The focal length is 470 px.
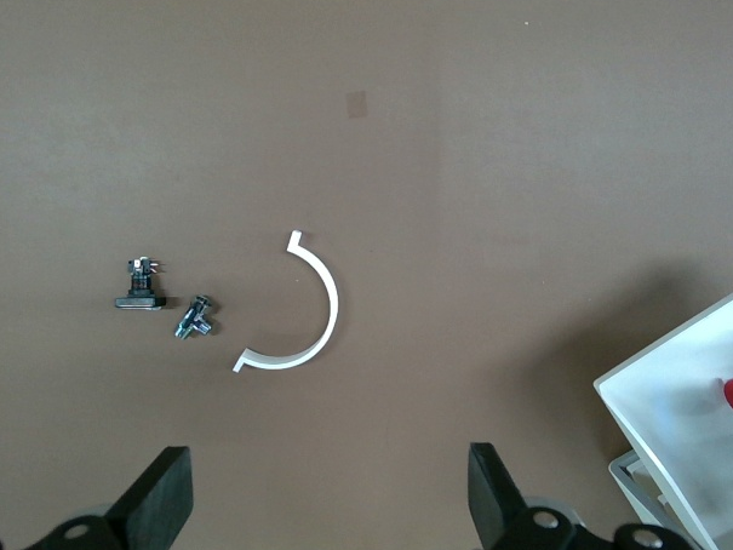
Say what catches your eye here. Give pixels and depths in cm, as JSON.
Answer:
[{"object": "drawer", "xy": [686, 406], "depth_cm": 44.9}]

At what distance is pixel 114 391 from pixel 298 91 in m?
0.46

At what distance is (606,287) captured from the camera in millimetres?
584

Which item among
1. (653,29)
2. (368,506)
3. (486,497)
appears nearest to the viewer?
(486,497)

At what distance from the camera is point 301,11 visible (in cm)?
54.1

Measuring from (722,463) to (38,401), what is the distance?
81.3cm

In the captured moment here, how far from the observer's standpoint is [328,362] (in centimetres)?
60.6

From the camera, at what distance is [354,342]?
23.66 inches

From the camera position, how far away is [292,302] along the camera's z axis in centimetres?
59.5

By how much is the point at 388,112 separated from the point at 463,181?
0.12 m

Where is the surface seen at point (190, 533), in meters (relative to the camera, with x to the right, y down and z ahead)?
(-0.246, 0.362, 0.647)

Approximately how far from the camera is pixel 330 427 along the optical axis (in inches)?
24.38

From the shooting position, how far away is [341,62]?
0.55m

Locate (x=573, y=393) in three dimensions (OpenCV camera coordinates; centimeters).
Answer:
(26.8, 15.3, 60.6)

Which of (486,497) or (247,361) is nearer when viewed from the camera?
(486,497)

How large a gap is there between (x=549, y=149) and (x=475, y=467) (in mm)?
505

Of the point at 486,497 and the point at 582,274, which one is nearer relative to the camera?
the point at 486,497

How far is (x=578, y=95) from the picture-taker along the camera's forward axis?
0.55m
